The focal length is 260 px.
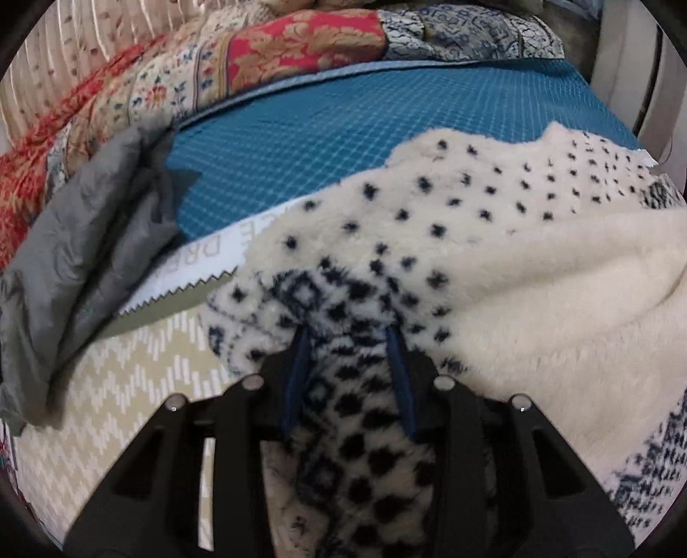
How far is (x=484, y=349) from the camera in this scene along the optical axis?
99 mm

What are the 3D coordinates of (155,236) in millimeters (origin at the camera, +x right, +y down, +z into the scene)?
(-133, -27, 149)

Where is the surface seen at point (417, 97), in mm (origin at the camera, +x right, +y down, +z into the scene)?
(81, -205, 250)

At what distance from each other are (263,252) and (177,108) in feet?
1.146

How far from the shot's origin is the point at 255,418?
0.216 ft

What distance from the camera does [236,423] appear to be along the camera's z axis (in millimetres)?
60

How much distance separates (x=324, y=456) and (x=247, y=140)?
28.8 cm

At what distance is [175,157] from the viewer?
0.891 ft

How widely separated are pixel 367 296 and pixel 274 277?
4.3 centimetres

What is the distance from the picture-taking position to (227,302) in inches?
4.73

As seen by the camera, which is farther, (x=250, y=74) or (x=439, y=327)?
(x=250, y=74)

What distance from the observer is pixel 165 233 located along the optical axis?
0.155 m

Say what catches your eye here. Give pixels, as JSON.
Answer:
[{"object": "red floral patchwork quilt", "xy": [301, 47]}, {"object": "crumpled grey garment", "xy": [86, 241]}]

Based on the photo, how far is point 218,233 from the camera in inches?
6.87

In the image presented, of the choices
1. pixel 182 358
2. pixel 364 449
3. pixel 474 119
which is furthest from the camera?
pixel 474 119

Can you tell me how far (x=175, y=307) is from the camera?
14.5cm

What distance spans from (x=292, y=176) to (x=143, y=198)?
0.121m

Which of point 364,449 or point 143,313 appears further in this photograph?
point 143,313
